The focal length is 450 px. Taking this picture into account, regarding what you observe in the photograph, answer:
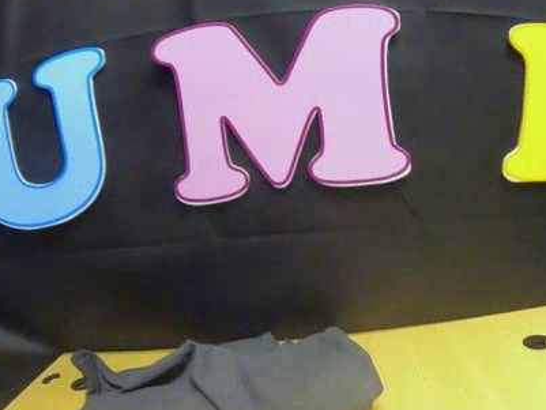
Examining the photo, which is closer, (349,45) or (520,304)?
(349,45)

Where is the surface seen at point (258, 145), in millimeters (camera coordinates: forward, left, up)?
(652, 24, 101)

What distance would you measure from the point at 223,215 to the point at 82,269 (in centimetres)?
30.0

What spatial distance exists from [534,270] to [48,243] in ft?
2.923

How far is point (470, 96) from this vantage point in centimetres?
60.4

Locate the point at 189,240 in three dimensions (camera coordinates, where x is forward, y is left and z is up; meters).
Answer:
(0.718, 0.138, -0.063)

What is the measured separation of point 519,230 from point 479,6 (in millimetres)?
434

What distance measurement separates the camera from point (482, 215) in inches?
26.10

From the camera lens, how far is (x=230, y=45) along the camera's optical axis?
24.01 inches

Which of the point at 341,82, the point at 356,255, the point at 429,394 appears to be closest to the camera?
the point at 429,394

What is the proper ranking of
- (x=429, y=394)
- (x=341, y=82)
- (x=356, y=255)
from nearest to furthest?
(x=429, y=394) < (x=341, y=82) < (x=356, y=255)

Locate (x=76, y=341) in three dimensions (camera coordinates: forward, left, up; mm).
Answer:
(833, 431, -303)

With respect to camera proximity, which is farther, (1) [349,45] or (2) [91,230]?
(2) [91,230]

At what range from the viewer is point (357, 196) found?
0.668 metres

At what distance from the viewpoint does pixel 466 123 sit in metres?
0.617

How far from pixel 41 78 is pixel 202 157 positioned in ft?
1.069

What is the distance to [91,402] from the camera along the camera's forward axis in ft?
1.971

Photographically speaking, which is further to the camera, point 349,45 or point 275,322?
point 275,322

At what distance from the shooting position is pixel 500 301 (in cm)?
71.8

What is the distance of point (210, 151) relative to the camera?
659mm

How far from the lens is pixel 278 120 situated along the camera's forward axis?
63.8 cm

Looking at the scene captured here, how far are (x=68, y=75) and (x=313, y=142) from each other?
0.415 meters

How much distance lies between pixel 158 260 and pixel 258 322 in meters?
0.219
